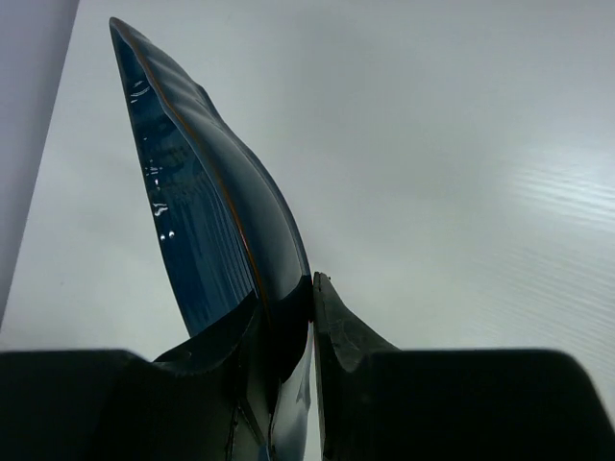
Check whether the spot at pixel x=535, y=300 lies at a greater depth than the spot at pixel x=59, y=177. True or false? false
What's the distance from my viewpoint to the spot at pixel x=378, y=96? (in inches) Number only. 12.9
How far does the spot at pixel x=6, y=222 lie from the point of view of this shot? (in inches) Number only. 20.9
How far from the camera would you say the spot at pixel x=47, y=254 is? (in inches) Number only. 19.4
